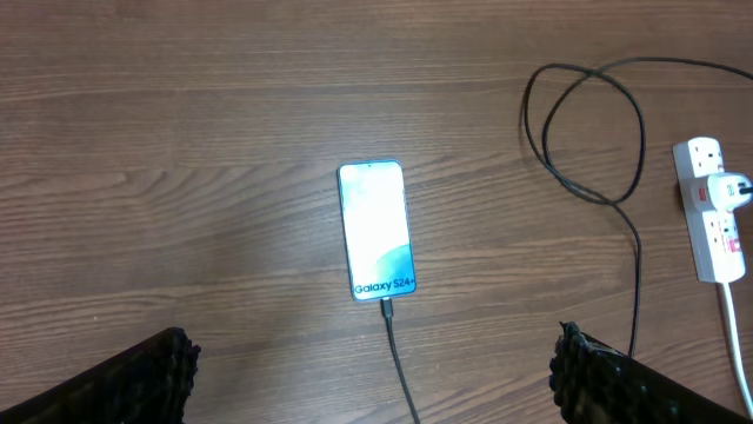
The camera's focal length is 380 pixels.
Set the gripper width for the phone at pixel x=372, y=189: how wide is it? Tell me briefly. 75 mm
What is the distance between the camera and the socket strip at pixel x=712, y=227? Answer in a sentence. I'd estimate 534 mm.
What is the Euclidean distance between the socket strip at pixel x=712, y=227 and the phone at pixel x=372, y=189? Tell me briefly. 488 mm
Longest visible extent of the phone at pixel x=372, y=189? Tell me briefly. Maybe 157 mm.
